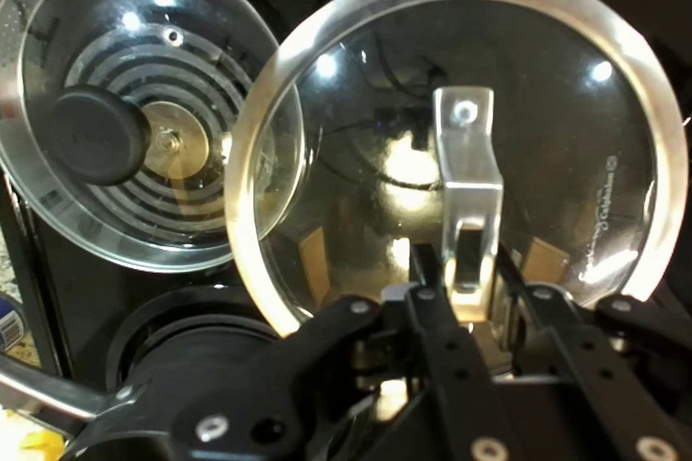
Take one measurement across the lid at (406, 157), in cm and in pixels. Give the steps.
Physical span ~ 17.6 cm
Opposite edges: (226, 175), (682, 132)
Span in pixels = sqrt((682 - 226)**2 + (175 - 132)**2) = 458 px
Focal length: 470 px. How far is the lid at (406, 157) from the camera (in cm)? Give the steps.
Distance from the camera = focal length * physical span / span in pixels = 470 * 17.6 / 458 = 18.1 cm
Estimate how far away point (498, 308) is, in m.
0.146
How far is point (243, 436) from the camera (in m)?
0.081
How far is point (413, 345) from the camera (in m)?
0.106
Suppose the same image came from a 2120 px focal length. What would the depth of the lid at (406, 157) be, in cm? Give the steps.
Distance from the camera = focal length * physical span / span in pixels = 2120 * 17.6 / 458 = 81.5 cm
